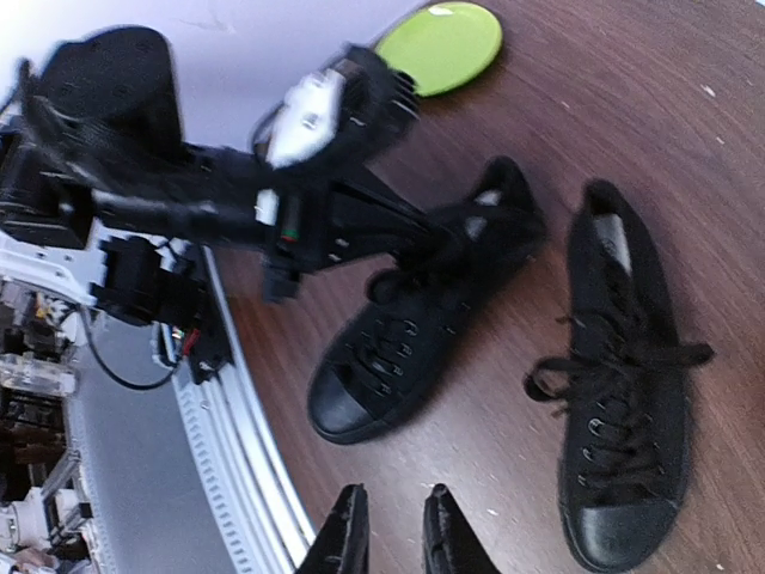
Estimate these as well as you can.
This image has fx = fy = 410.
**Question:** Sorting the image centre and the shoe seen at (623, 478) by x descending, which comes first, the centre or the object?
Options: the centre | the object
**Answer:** the object

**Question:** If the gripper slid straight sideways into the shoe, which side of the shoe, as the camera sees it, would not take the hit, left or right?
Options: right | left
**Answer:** right

